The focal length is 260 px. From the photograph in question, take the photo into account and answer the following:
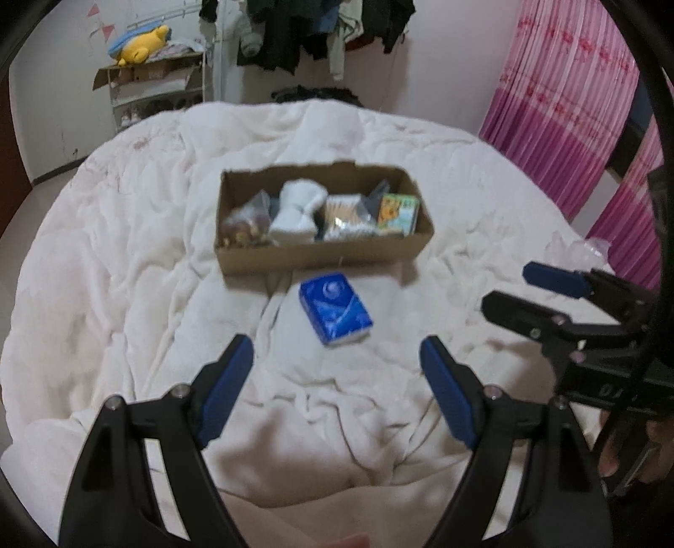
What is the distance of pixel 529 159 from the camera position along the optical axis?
1759 millimetres

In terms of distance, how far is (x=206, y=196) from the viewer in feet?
1.22

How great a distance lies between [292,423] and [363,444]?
69 millimetres

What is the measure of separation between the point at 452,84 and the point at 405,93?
0.54 meters

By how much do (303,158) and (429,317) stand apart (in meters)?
0.37

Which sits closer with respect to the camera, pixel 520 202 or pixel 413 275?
pixel 413 275

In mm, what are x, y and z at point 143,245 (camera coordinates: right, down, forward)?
(-299, -45, 323)

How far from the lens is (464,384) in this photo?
7.2cm

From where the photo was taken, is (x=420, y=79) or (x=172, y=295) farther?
(x=420, y=79)

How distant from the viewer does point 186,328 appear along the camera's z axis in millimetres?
256

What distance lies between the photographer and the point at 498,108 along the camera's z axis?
6.244 feet

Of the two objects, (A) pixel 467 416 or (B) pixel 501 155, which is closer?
(A) pixel 467 416

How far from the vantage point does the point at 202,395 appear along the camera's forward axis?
6.9cm

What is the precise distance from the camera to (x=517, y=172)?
915mm

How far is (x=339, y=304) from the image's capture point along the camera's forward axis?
26.8cm

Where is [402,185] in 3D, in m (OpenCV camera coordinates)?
(0.102, -0.133, 0.359)

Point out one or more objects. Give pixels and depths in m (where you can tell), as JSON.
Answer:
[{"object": "rumpled white duvet", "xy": [105, 274]}, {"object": "cardboard box", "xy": [319, 252], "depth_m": 0.289}, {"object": "blue tissue packet", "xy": [334, 310], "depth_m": 0.263}]

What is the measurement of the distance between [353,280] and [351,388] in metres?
0.13
